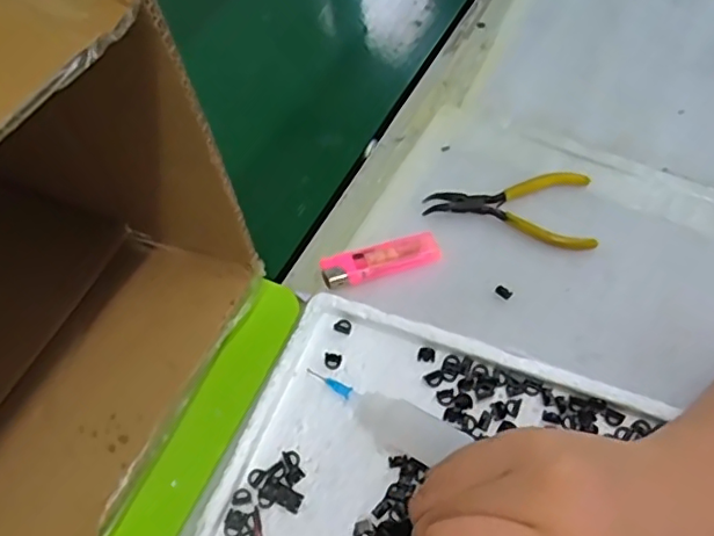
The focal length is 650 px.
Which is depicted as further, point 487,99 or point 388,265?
point 487,99

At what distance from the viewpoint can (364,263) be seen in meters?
0.424

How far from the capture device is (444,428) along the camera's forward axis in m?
0.343

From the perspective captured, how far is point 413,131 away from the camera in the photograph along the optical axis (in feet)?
1.642

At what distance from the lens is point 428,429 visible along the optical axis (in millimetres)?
343

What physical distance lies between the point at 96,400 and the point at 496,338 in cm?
24.7

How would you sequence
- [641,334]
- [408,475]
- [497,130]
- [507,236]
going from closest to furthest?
1. [408,475]
2. [641,334]
3. [507,236]
4. [497,130]

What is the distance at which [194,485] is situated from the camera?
365 millimetres

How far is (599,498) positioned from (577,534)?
0.016 metres

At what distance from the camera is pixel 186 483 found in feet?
1.190

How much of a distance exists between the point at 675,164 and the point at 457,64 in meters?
0.190

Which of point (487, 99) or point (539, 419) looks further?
point (487, 99)

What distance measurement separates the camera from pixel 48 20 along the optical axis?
243 mm

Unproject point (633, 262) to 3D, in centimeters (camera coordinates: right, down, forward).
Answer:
(18.1, -0.3, 42.4)

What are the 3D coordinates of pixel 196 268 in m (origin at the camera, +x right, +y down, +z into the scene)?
(-0.104, 0.000, 0.420)

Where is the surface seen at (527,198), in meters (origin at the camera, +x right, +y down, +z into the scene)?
(0.121, -0.049, 0.458)

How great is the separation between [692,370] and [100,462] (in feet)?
1.129

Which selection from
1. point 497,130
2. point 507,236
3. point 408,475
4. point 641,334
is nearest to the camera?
point 408,475

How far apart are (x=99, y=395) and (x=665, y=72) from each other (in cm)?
48.1

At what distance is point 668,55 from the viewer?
523mm

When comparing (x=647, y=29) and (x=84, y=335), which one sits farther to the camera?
(x=647, y=29)

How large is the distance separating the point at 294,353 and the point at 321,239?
0.101 m

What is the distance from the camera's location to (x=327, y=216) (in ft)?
1.552
